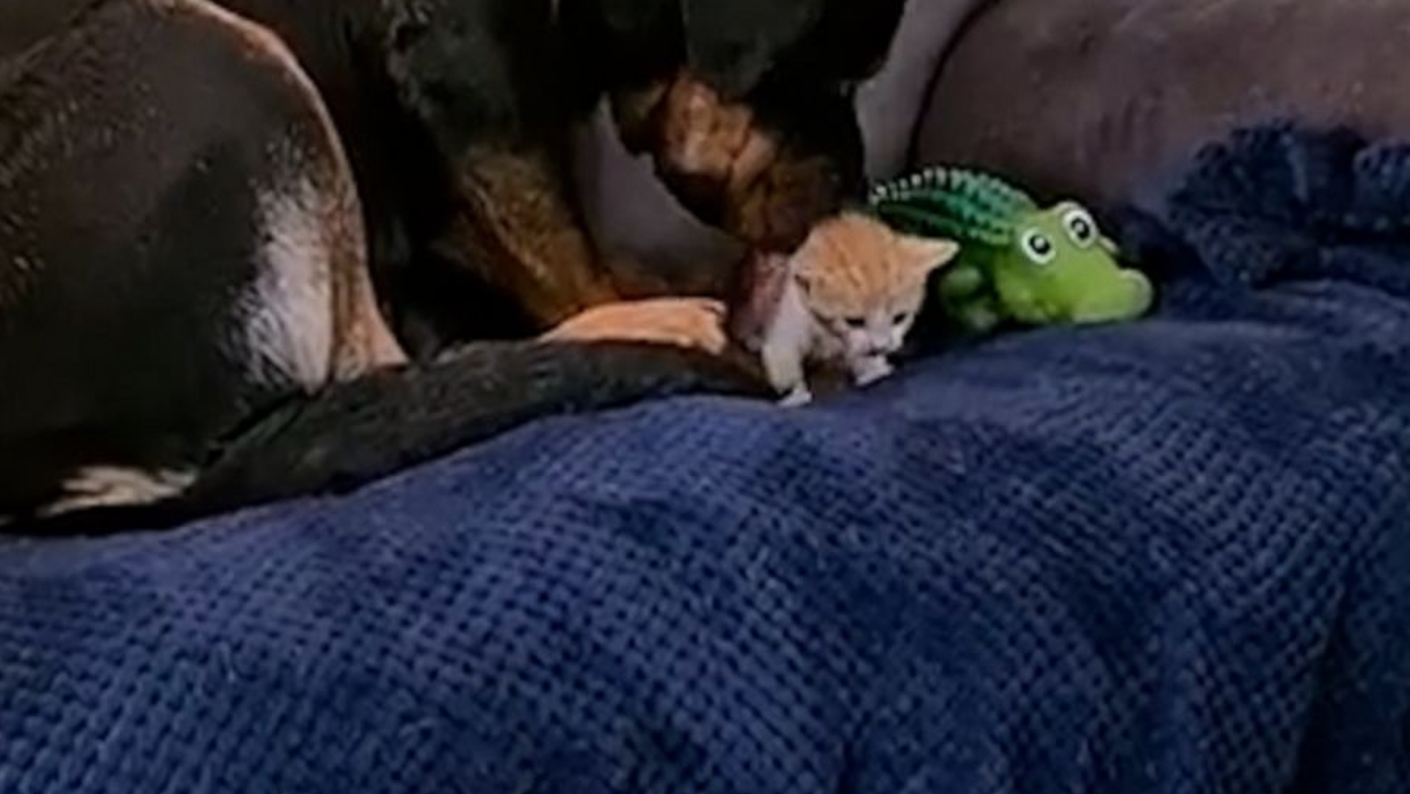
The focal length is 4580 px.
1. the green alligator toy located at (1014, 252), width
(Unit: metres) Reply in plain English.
Close to 0.09 m.
